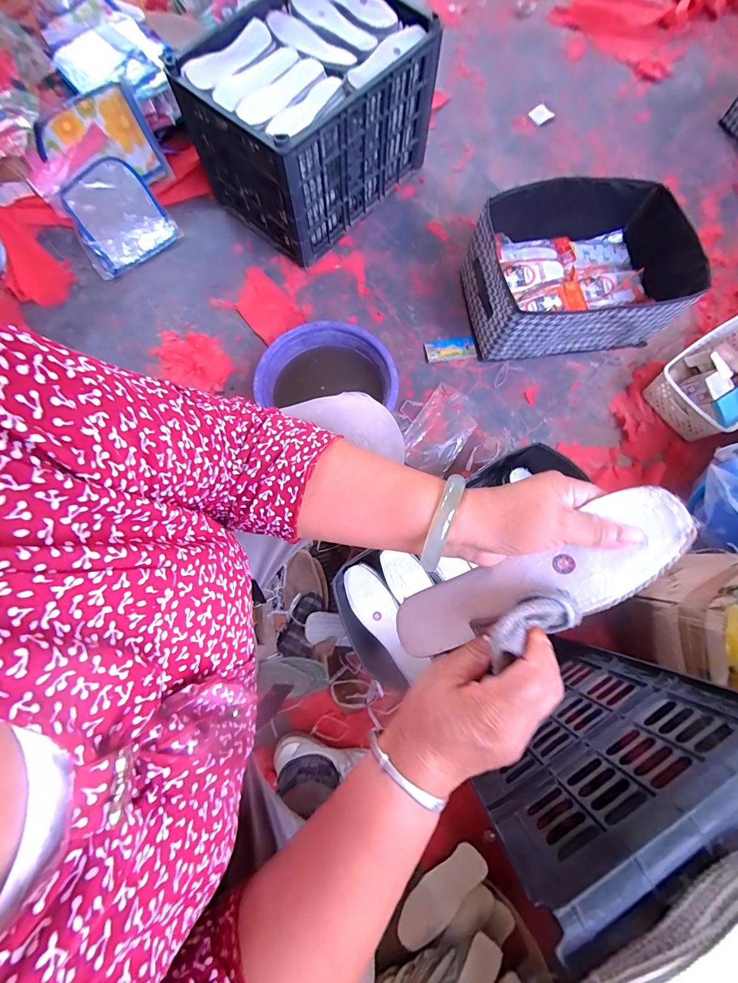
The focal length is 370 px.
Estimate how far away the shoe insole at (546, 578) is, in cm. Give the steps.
Edges: (407, 653), (685, 506)
Actual span ~ 23.2 cm
Apparent span = sqrt((685 - 407)**2 + (653 - 506)**2) = 314 px
Distance = focal length * actual span / apparent span = 370 * 23.2 / 314 = 27.3 cm
